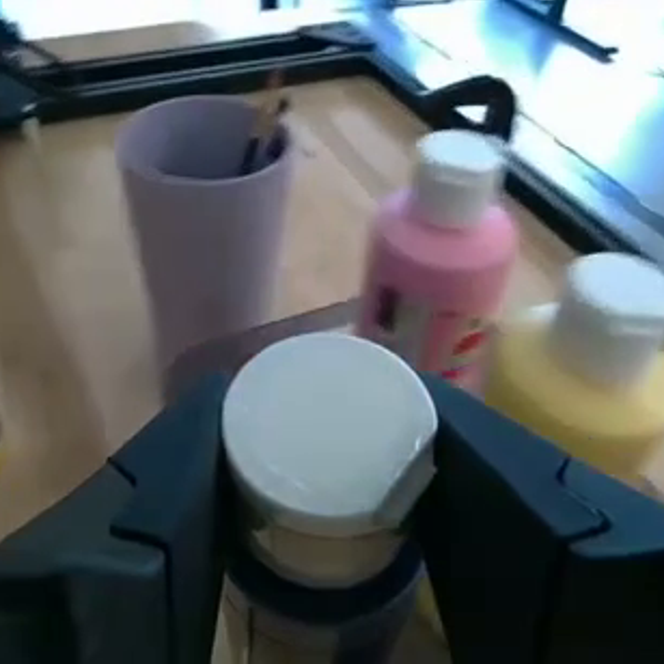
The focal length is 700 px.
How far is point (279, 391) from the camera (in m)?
0.08
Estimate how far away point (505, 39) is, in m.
2.92
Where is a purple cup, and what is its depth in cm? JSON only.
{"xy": [208, 210], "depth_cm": 27.6}
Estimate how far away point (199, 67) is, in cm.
64.5
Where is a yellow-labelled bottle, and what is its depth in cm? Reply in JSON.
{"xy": [585, 380], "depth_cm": 17.4}
